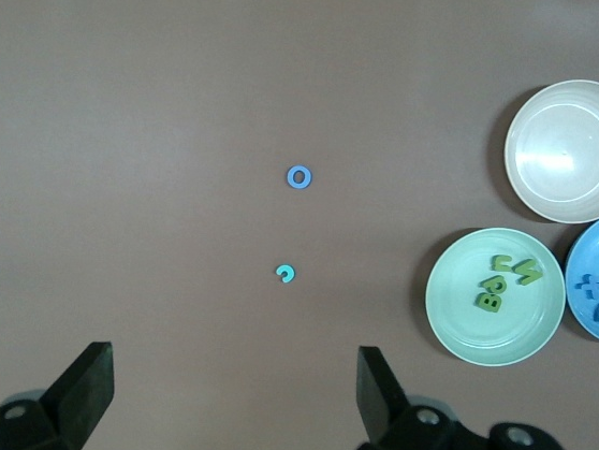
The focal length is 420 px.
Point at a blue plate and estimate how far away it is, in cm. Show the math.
Position in the image: (584, 262)
Edge pixels: (583, 233), (583, 327)
Apparent size = 327 - 233 = 94 px
Real size ≈ 13.4 cm
Distance from the camera = focal length * real size / apparent size = 420 * 13.4 / 94 = 59.9 cm
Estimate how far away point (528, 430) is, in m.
0.096
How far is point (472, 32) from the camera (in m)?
0.586
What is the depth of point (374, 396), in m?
0.126
